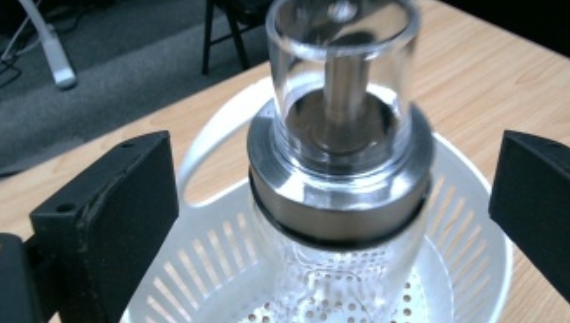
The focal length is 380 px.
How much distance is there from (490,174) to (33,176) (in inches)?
14.91

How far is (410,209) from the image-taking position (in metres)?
0.09

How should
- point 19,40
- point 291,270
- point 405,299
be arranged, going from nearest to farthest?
point 291,270
point 405,299
point 19,40

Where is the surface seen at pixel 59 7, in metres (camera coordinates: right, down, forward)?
(-1.062, -0.728, 1.801)

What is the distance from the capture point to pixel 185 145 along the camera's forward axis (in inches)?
13.44

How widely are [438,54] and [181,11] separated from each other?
5.339ft

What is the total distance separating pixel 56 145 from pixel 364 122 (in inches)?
54.93

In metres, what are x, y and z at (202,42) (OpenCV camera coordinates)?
(-0.343, -0.498, 1.577)

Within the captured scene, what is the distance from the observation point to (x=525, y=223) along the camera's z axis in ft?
0.27

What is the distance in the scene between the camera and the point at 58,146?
1.24m

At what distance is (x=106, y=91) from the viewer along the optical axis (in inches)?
55.69

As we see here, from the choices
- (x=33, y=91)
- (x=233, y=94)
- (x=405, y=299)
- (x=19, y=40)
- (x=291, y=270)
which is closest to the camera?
(x=291, y=270)

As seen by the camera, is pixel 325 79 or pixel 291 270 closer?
pixel 325 79

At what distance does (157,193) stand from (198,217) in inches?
3.31

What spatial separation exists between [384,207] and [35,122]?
60.35 inches

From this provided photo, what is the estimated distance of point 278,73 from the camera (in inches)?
3.11

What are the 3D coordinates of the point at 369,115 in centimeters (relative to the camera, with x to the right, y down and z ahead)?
(1.8, -1.0, 7.8)

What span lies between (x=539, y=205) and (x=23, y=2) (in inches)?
73.55

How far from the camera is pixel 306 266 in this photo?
106mm

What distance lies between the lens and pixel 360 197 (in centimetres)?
8.6

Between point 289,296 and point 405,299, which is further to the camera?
point 405,299

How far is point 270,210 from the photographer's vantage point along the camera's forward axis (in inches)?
3.92
